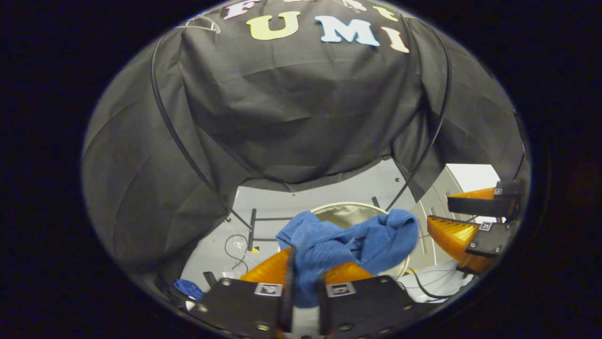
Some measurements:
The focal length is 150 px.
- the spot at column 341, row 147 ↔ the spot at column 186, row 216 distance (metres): 1.151
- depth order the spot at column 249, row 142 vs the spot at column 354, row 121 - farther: spot at column 249, row 142
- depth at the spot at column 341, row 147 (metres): 0.818
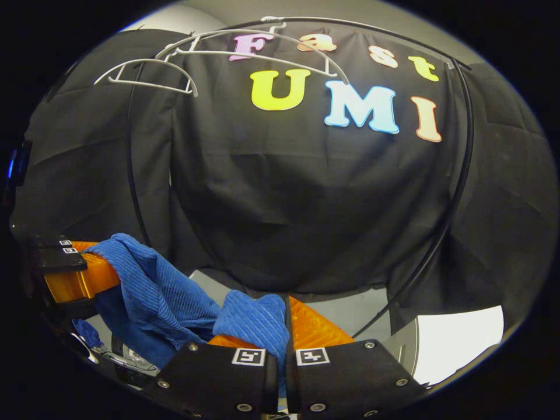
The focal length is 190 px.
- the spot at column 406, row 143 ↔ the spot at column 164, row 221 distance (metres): 1.296
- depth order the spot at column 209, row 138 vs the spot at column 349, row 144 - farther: spot at column 209, row 138
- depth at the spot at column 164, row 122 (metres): 0.750
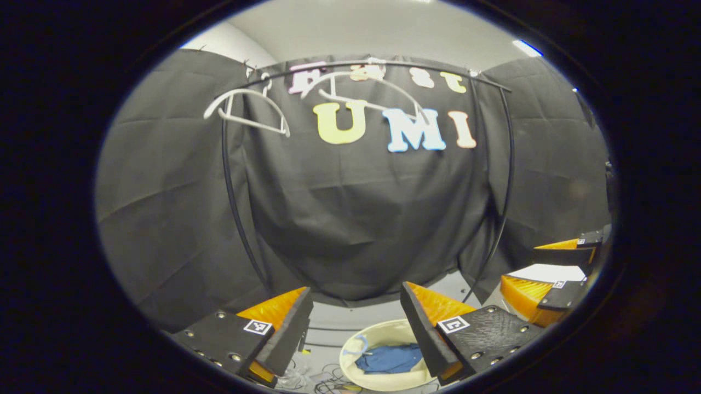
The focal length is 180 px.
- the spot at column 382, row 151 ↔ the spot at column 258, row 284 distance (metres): 1.218
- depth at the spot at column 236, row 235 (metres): 0.875
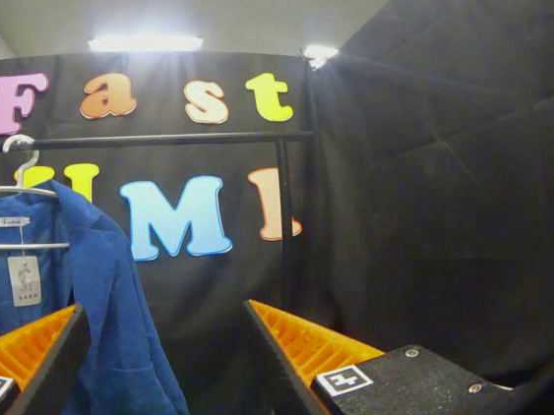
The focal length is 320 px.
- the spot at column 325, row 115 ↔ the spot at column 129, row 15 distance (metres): 2.177
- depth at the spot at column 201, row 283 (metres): 0.948
